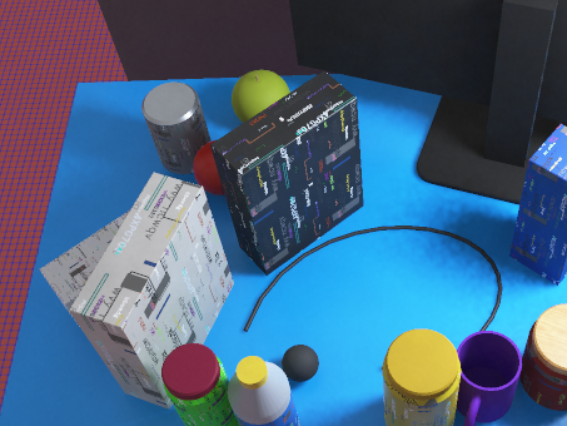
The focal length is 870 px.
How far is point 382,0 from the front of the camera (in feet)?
3.359

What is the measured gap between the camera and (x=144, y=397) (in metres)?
1.002

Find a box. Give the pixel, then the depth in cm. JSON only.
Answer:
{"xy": [561, 202], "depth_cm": 91.5}

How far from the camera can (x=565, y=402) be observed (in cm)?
91.9

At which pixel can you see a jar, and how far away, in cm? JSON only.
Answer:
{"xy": [565, 356], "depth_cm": 86.9}

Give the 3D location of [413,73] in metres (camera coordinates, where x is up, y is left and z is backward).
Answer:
(0.178, -0.166, -1.102)

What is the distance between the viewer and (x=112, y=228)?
1041 mm

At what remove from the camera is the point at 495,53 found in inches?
40.23

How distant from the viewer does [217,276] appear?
102.7 centimetres

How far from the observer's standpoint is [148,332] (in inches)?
35.11

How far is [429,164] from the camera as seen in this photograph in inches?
45.14

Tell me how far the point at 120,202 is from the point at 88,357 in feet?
0.750

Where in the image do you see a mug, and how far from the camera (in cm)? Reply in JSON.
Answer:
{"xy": [488, 370], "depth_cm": 97.8}

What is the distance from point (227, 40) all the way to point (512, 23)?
675 mm

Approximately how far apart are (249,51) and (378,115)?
1.301ft

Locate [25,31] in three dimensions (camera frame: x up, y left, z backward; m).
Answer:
(0.491, 0.700, -2.421)
